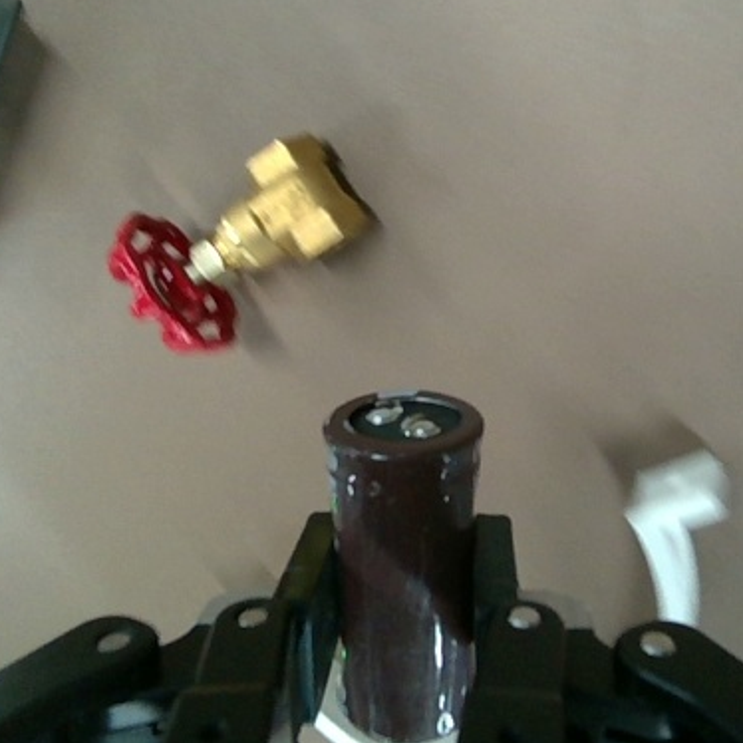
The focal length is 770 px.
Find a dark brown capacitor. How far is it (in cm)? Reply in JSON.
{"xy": [402, 445], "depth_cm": 13.2}
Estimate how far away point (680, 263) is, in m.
0.23
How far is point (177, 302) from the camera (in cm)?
24.3
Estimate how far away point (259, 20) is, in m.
0.25
